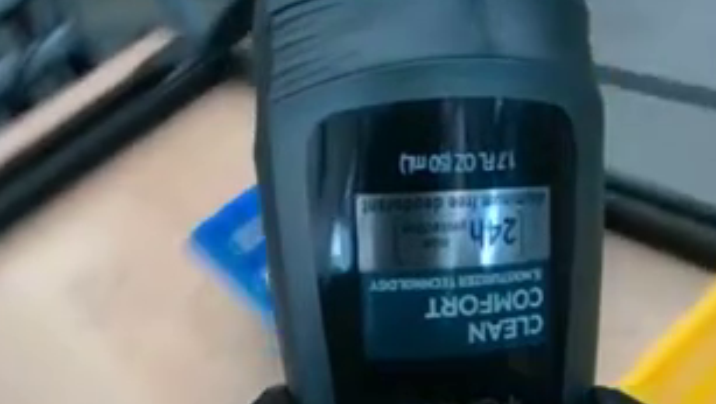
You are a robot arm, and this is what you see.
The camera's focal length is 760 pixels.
> Can you tell if the spot at pixel (535, 244) is more than 6cm away from the camera?
Yep.
> How far back from the lens is the spot at pixel (668, 316) (cm)? Number only.
30.7
> Guess how far the spot at pixel (318, 29) is from the lens. In cm, please. Number only.
8.7
> Which is the far one, the spot at pixel (616, 45) or the spot at pixel (551, 80)?
spot at pixel (616, 45)
> Q: distance between the spot at pixel (551, 80) and the spot at pixel (668, 316) (cm)? Number only.
25.3
> which is deeper the spot at pixel (215, 173) or the spot at pixel (218, 36)
spot at pixel (218, 36)
